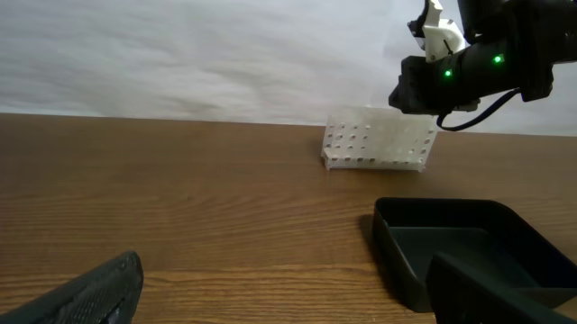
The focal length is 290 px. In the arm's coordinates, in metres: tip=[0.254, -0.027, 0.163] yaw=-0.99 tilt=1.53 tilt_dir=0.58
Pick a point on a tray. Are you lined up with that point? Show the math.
Tray: at (469, 243)
Where the gripper would land if lowered straight down: below the picture
Gap right in the picture ≈ 0.240 m
Gap up in the picture ≈ 0.220 m
Picture right, in the arm's axes = (cos(yaw), sin(yaw)) = (cos(-0.99), sin(-0.99)) = (0.549, -0.836)
Picture up, in the arm's axes = (-sin(yaw), cos(yaw)) = (0.836, 0.549)
Move = gap right × picture right + gap up × picture up = 0.240 × (0.549, -0.836) + 0.220 × (0.836, 0.549) = (0.316, -0.080) m
New position = tip + move = (0.254, -0.027) + (0.316, -0.080) = (0.570, -0.107) m
Distance to move = √(0.316² + (-0.080)²) = 0.326 m
Lined up (within 0.02 m)? 0.326 ≥ 0.02, so no
